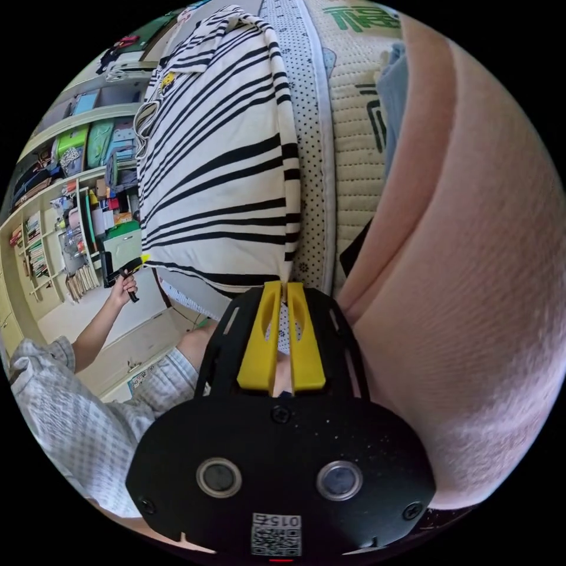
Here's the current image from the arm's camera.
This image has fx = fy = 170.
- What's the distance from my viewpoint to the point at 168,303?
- 3.328m
